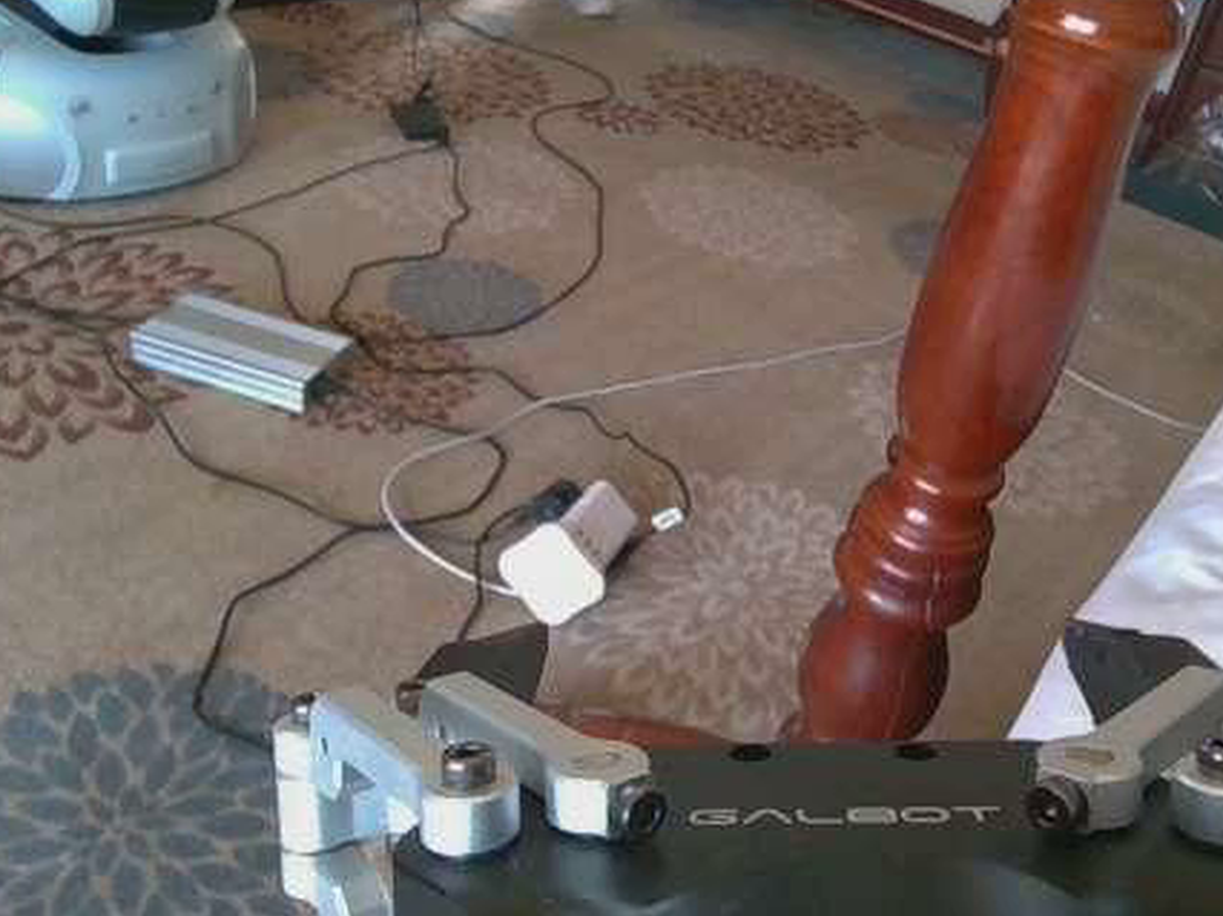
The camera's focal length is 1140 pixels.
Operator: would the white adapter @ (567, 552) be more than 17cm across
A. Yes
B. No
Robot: B
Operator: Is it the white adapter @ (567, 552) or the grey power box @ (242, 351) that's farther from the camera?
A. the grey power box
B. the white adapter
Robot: A
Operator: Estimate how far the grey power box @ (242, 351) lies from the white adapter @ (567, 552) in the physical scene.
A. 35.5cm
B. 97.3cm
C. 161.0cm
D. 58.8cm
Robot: D
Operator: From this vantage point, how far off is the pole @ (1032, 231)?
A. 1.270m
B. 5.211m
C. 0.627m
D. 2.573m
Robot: C
